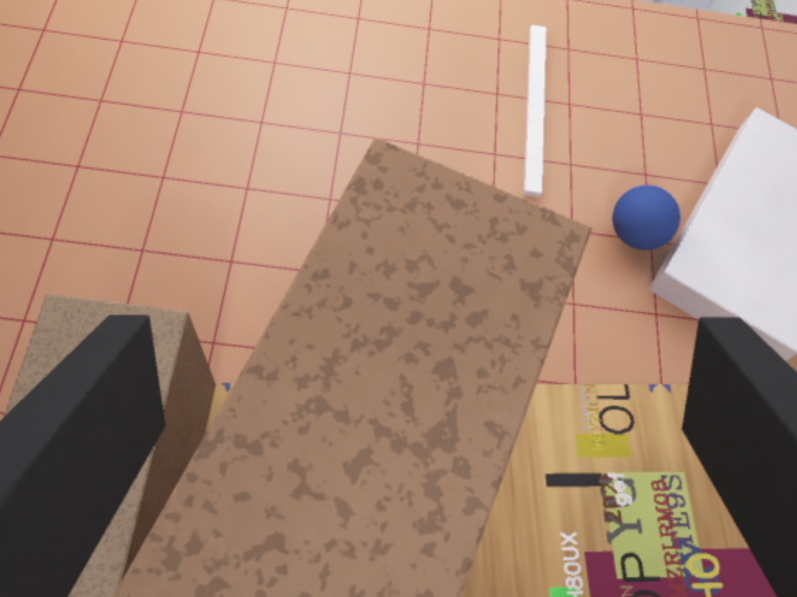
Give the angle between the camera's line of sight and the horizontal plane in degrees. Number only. 65
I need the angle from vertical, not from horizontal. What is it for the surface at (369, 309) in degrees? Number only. 90
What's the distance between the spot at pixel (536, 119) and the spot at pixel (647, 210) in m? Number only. 0.106
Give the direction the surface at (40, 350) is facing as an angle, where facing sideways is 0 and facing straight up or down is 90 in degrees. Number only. 90
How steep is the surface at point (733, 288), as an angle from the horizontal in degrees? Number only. 0
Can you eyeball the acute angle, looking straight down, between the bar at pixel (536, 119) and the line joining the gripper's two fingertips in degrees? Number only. 85
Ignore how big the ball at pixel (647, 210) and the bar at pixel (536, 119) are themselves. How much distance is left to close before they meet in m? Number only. 0.045
